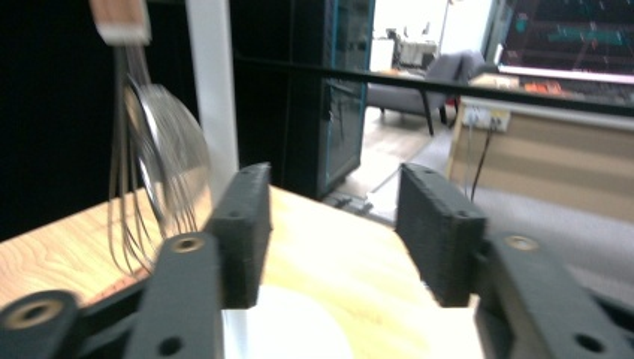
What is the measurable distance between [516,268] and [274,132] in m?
1.585

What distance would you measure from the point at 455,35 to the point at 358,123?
2418 millimetres

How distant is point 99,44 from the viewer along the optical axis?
1.044 meters

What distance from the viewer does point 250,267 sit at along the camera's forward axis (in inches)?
3.01

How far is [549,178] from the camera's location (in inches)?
51.37

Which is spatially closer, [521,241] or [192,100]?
[521,241]

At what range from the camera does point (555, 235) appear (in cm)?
166.9

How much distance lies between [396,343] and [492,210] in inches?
70.66

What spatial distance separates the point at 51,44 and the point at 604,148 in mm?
1867

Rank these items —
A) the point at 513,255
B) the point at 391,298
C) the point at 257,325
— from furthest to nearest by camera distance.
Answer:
the point at 391,298
the point at 257,325
the point at 513,255

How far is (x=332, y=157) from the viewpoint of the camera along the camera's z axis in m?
1.947

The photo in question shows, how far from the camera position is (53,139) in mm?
1029

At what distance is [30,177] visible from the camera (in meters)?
1.017

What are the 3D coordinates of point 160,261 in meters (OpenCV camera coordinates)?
(-0.031, 0.016, 0.064)

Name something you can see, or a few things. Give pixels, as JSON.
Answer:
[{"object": "strainer", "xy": [175, 157]}]

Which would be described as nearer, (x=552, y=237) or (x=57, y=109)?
(x=57, y=109)

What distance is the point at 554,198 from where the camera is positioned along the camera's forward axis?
4.345 ft

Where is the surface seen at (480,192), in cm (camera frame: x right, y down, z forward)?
(105.3, 8.3, 207.1)
